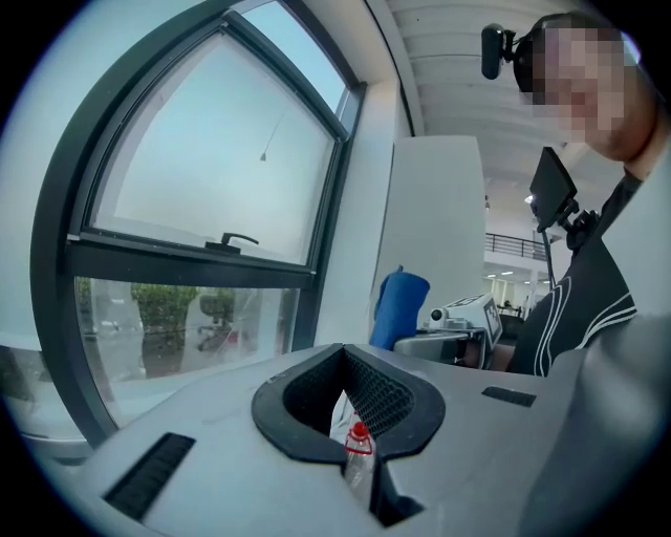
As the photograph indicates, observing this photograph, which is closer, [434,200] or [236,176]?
[236,176]

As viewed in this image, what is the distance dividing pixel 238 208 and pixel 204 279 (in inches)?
10.05

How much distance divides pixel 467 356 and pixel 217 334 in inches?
29.58

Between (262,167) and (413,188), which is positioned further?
(413,188)

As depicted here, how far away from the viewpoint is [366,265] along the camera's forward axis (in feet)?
2.377

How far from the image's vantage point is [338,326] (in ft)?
2.483

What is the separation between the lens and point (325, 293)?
2.672 feet

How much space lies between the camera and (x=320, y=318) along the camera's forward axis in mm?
812

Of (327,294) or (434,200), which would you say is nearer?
(434,200)

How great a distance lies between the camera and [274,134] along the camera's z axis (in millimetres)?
489

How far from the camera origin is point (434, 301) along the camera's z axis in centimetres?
58.3

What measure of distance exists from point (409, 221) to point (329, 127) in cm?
66.0

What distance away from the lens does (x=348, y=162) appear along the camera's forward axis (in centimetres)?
82.7

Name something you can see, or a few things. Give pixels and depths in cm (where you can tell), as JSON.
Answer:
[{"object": "small red-capped bottle", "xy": [360, 439]}, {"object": "blue cloth", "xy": [399, 308], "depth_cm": 14.8}]

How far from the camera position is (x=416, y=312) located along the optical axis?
15.4cm

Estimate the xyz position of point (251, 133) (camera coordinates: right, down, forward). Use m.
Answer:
(-0.308, -0.473, 0.417)

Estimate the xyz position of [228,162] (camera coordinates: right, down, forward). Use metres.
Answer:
(-0.354, -0.339, 0.390)

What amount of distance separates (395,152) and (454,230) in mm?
525
